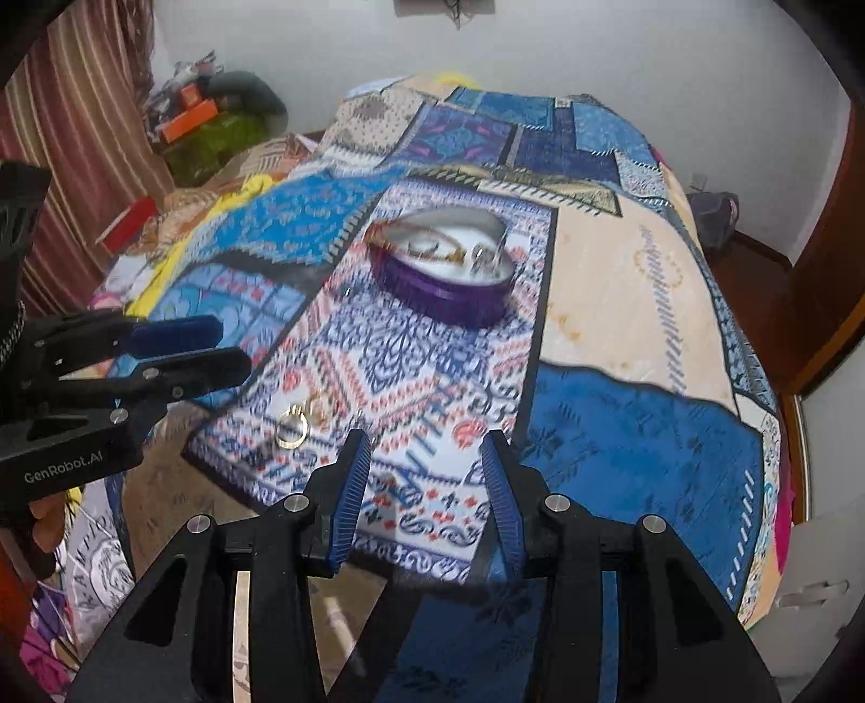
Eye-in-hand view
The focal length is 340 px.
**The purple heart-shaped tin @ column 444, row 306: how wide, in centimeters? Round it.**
~9 cm

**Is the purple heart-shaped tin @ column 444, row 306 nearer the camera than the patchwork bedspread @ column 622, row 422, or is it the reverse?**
The patchwork bedspread

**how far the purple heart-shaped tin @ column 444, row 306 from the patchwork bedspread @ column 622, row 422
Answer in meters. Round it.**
~0.12 m

